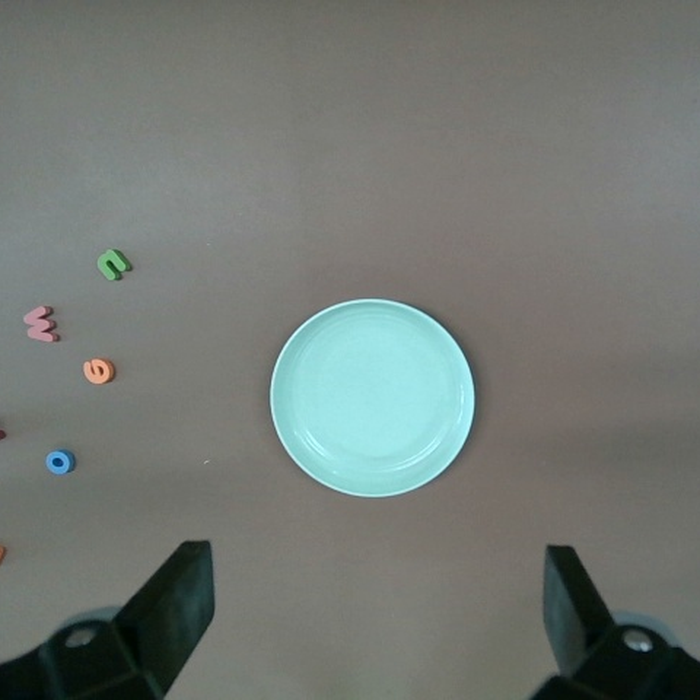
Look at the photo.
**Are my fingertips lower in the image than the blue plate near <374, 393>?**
Yes.

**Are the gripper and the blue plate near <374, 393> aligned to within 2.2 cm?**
No.

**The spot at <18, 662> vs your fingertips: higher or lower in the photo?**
Lower.

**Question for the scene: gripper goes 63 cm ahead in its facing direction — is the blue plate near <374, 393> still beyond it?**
No.

